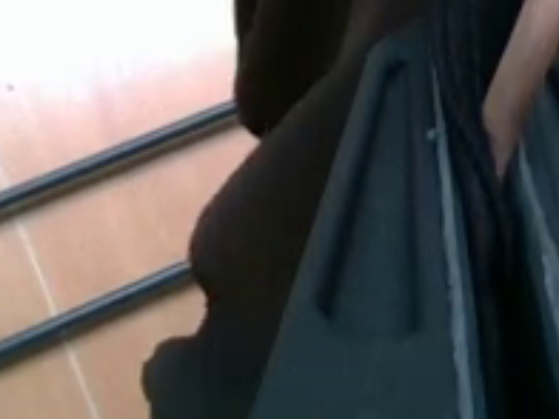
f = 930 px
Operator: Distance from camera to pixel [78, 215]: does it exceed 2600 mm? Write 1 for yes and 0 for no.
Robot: 0
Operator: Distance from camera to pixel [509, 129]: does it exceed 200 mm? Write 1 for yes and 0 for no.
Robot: 0
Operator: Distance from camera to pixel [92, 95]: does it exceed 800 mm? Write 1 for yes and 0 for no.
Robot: 1
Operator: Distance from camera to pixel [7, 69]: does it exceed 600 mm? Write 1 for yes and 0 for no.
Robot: 1
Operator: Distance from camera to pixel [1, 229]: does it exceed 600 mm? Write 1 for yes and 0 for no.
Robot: 1
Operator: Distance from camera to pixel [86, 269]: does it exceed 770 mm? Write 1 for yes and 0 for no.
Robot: 1
